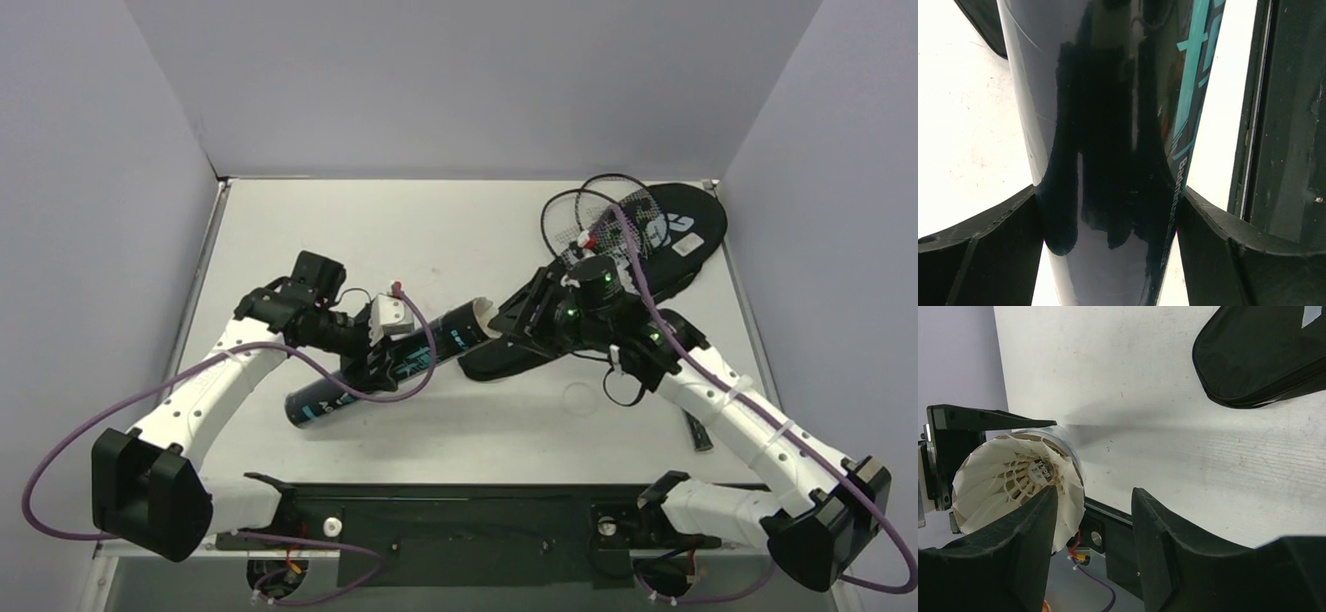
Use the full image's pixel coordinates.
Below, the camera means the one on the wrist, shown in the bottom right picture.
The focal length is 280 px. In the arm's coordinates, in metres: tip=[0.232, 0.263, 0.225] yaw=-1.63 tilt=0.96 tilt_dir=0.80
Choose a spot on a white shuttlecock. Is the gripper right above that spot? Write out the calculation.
White shuttlecock: at (1011, 480)
Where the gripper would land: (1093, 490)
Offset right in the image ≈ -0.043 m
Offset up in the image ≈ 0.000 m
Image right, in the arm's axes = (cos(yaw), sin(yaw)) = (cos(-1.63), sin(-1.63)) = (-0.059, -0.998)
Image up, in the arm's axes = (-sin(yaw), cos(yaw)) = (0.998, -0.059)
Move = offset right × image right + offset up × image up = -0.043 × (-0.059, -0.998) + 0.000 × (0.998, -0.059) = (0.003, 0.043) m
Goal = tip + move = (0.232, 0.263) + (0.003, 0.043) = (0.235, 0.306) m
Length of the move = √(0.003² + 0.043²) = 0.043 m
Lined up (within 0.02 m)? 0.043 ≥ 0.02, so no
